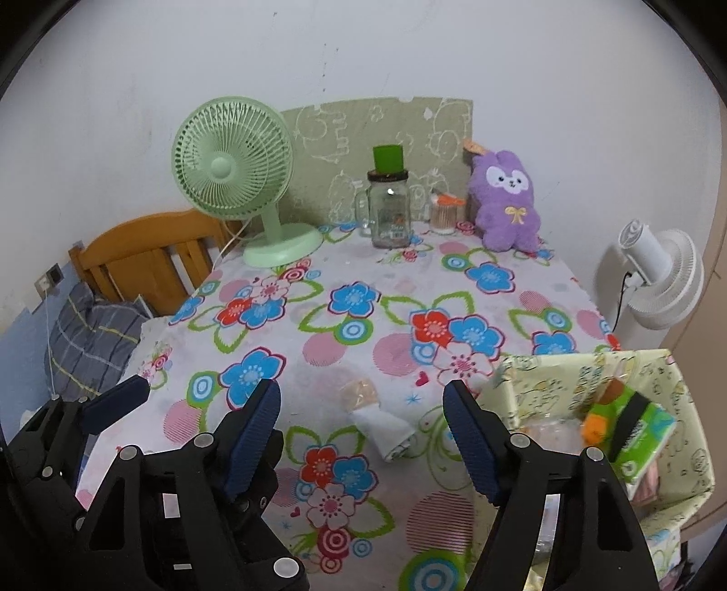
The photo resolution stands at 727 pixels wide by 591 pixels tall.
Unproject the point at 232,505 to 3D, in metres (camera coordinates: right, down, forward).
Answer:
(-0.038, 0.057, 0.061)

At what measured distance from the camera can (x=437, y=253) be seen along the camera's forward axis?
480 millimetres

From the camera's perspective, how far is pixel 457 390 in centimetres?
10.3

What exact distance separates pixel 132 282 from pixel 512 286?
3.697 feet

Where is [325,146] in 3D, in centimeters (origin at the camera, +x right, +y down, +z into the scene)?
(-7.6, -35.3, 52.1)

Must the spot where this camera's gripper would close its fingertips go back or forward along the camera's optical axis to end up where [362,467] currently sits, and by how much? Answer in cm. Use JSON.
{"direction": "forward", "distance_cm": 8.7}

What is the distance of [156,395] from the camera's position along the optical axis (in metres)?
0.287

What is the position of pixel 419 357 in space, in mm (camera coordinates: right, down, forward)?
(65, 51, 306)

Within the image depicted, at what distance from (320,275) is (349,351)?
7.17 inches

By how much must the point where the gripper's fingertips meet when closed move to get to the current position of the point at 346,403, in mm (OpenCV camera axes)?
(-16, 54, 138)

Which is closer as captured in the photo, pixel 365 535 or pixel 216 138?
pixel 365 535

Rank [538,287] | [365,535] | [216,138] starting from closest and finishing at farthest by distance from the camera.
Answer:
1. [365,535]
2. [216,138]
3. [538,287]

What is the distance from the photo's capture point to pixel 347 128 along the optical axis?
49.3 cm

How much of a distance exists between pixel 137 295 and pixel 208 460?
42.48 inches

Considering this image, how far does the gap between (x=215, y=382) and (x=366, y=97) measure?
56.9cm

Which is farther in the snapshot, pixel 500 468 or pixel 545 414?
pixel 545 414

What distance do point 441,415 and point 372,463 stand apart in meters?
0.080

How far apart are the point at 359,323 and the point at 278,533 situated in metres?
0.262

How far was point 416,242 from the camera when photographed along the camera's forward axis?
1.718ft

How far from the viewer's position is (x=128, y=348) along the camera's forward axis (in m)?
0.641

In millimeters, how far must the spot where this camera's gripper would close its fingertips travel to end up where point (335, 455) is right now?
137

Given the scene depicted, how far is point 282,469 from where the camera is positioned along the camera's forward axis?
219 millimetres

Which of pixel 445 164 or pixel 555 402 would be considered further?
pixel 445 164

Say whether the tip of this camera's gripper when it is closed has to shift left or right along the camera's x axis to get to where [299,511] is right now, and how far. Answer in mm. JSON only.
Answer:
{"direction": "left", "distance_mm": 53}

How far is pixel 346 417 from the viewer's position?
0.846 ft

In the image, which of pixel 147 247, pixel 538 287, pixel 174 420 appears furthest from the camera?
pixel 147 247

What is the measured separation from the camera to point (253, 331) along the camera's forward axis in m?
0.369
